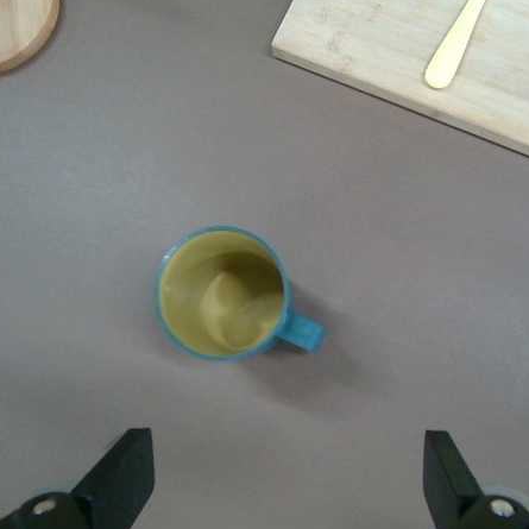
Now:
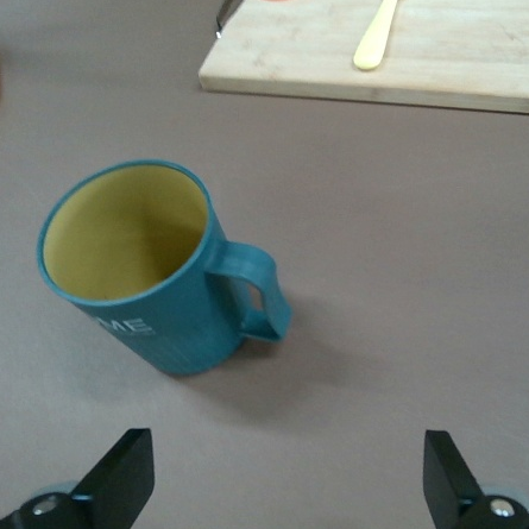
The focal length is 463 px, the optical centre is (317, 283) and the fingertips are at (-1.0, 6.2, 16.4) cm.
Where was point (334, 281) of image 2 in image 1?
[363, 300]
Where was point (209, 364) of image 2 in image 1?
[253, 353]
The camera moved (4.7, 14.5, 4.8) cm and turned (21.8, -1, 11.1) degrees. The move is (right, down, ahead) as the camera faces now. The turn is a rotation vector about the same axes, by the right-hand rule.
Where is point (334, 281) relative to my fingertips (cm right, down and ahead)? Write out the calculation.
Same point in image 1: (363, 300)
Lens distortion: small
Corrected for the turn = (363, 300) rotated by (-21.8, 1, -11.1) degrees = (397, 476)
Parallax in y = 476 - 281 = 195 px
Pixels from centre = 476 - 283 = 193 px
Depth = (focal length * move down - pixels from centre * move ahead) / parallax = (463 * 14.5 - 193 * 4.8) / 195 = (6713.5 - 926.4) / 195 = 5787.1 / 195 = 29.7 cm
Right of the camera = (x - centre x) * depth / focal length = (334 - 317) * 29.7 / 463 = 1.1 cm
Down from the camera = (y - centre y) * depth / focal length = (281 - 283) * 29.7 / 463 = -0.1 cm
Offset = (right, down, depth) - fingertips = (1.1, -0.1, 29.7) - (-1.0, 6.2, 16.4) = (2.1, -6.3, 13.3) cm
Between the fingers? no
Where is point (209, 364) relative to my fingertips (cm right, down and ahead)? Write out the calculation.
Same point in image 1: (253, 353)
Lens distortion: small
Corrected for the turn = (253, 353) rotated by (-21.8, 1, -11.1) degrees = (288, 566)
Parallax in y = 566 - 364 = 202 px
Pixels from centre = 566 - 283 = 283 px
Depth = (focal length * move down - pixels from centre * move ahead) / parallax = (463 * 14.5 - 283 * 4.8) / 202 = (6713.5 - 1358.4) / 202 = 5355.1 / 202 = 26.5 cm
Right of the camera = (x - centre x) * depth / focal length = (209 - 317) * 26.5 / 463 = -6.2 cm
Down from the camera = (y - centre y) * depth / focal length = (364 - 283) * 26.5 / 463 = 4.6 cm
Offset = (right, down, depth) - fingertips = (-6.2, 4.6, 26.5) - (-1.0, 6.2, 16.4) = (-5.2, -1.6, 10.1) cm
Between the fingers? no
